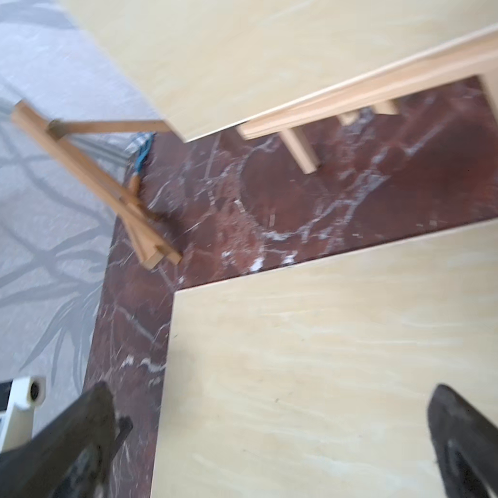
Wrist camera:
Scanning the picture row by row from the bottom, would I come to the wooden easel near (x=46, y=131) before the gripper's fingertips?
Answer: no
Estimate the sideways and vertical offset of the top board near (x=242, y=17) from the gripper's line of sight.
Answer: left: 0.021 m and up: 0.101 m
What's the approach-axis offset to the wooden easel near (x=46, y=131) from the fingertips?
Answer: approximately 0.347 m
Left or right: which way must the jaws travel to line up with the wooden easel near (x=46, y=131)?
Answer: left
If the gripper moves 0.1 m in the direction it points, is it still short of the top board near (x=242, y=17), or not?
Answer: yes
